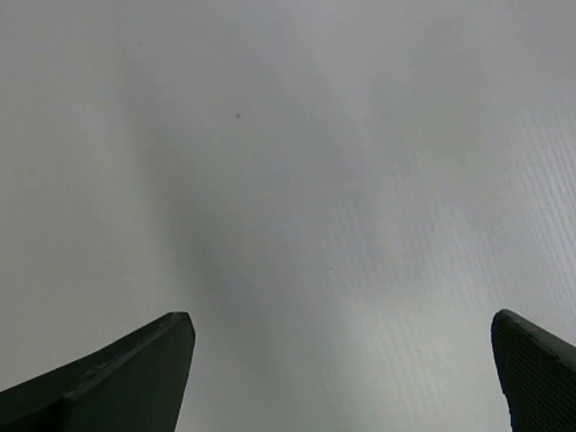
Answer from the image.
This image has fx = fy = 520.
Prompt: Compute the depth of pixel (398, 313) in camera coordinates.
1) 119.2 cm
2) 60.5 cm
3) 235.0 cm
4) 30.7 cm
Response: 4) 30.7 cm

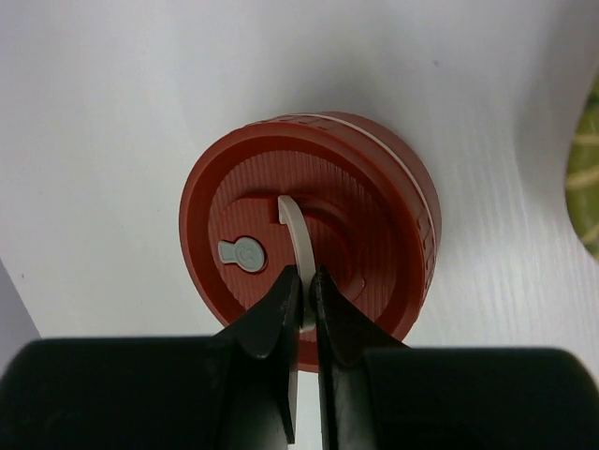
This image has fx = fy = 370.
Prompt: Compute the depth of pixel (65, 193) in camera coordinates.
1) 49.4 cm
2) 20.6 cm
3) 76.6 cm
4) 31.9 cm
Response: 4) 31.9 cm

